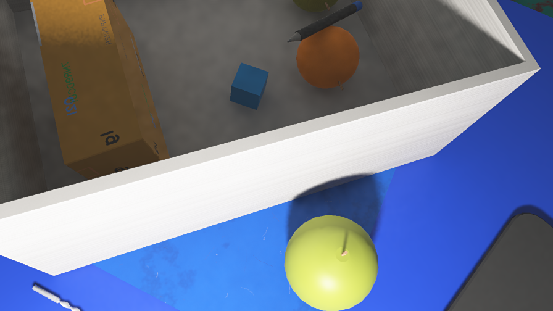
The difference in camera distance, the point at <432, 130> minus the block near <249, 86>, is -0.06 metres.
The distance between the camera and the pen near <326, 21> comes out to 0.44 metres.
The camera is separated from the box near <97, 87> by 0.34 metres.
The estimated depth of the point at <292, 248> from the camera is 0.37 metres.
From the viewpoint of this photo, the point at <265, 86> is 0.47 metres away.
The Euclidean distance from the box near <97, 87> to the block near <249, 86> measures 0.15 metres.
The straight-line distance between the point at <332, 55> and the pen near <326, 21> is 0.04 metres.
